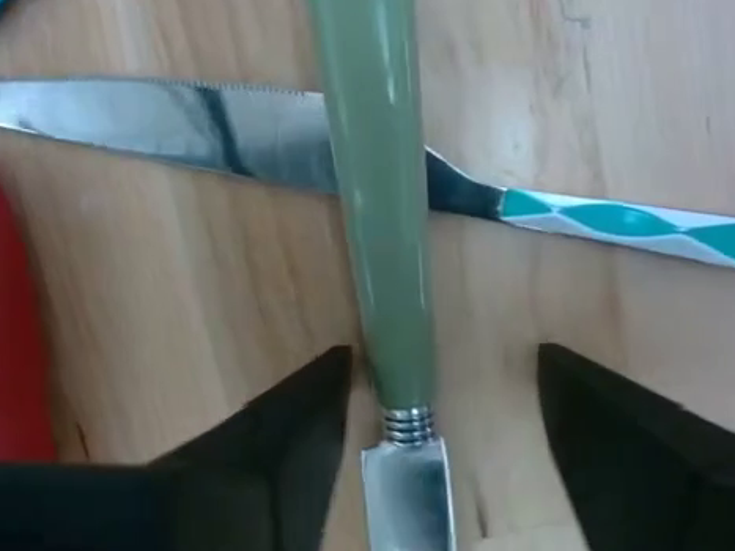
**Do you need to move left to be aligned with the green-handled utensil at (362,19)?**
yes

